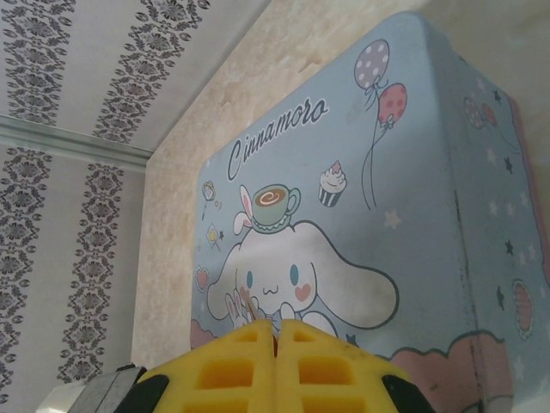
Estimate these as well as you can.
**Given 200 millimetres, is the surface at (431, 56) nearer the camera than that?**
yes

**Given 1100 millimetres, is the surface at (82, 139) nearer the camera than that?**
yes

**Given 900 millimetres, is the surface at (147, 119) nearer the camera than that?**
yes

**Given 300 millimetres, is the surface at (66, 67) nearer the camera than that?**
no

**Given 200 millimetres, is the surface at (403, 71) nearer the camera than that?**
yes

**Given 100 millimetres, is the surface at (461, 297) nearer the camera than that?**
yes

